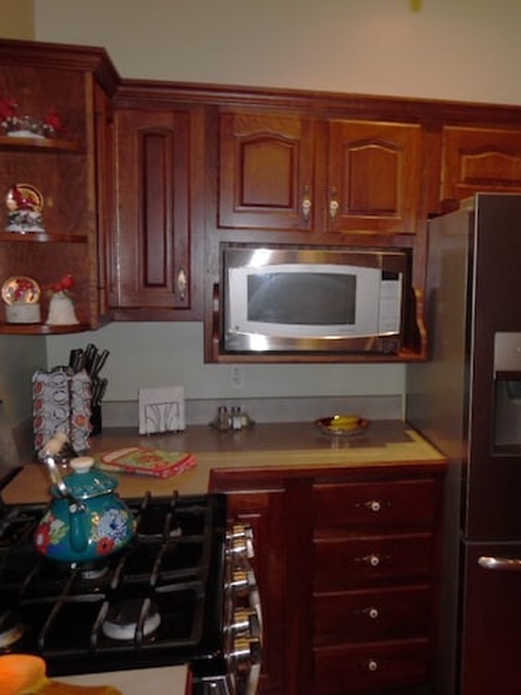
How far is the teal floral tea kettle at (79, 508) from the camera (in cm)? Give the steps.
Opposite edges: (84, 456), (84, 563)
Actual size ≈ 21.3 cm
Apparent size = 563 - 456 = 107 px
Focal length ≈ 590 px
Depth = focal length · actual size / apparent size = 590 · 21.3 / 107 = 117.4 cm
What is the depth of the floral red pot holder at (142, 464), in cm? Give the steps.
Opposite edges: (102, 456), (193, 467)
Actual size ≈ 29.1 cm
Apparent size = √((193 - 102)² + (467 - 456)²) = 92 px
Depth = focal length · actual size / apparent size = 590 · 29.1 / 92 = 186.6 cm
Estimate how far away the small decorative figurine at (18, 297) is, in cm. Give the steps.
Opposite edges: (20, 276), (20, 324)
Actual size ≈ 14.9 cm
Apparent size = 324 - 276 = 48 px
Depth = focal length · actual size / apparent size = 590 · 14.9 / 48 = 183.1 cm
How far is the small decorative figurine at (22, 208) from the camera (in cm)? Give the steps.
Opposite edges: (25, 183), (25, 233)
Actual size ≈ 15.0 cm
Apparent size = 233 - 183 = 50 px
Depth = focal length · actual size / apparent size = 590 · 15.0 / 50 = 177.0 cm
